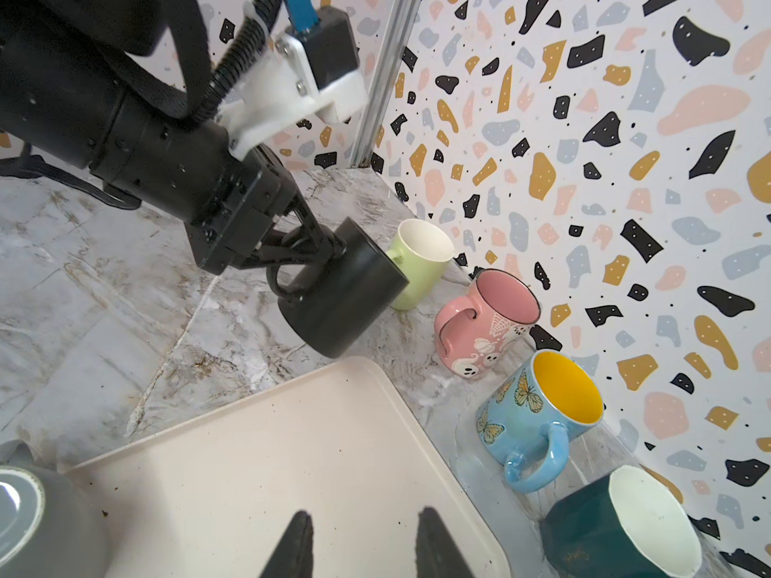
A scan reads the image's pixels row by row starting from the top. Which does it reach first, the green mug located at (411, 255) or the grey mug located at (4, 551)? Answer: The green mug.
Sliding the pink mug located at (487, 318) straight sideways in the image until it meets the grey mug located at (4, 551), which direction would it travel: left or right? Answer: Left.
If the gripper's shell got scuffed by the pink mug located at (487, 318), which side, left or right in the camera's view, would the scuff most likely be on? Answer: Right.
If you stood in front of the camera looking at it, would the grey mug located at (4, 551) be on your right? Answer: Yes.
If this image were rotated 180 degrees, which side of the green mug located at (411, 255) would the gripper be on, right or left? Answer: Right.
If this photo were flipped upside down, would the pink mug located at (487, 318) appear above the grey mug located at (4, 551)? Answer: No.
